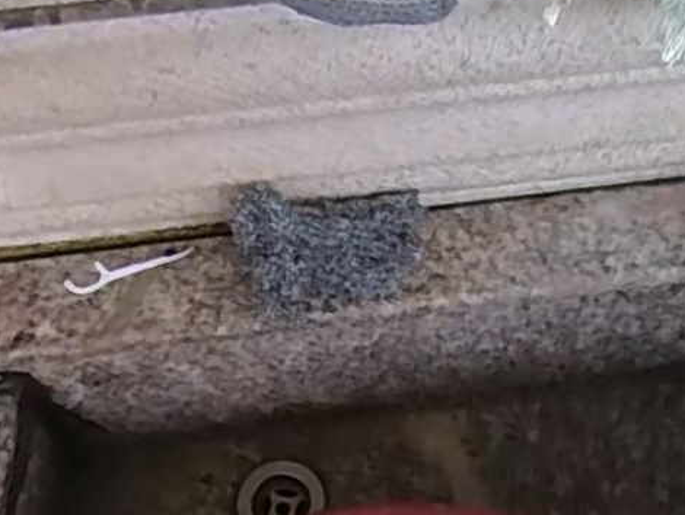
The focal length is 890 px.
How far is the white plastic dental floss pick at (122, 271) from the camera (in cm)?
47.5
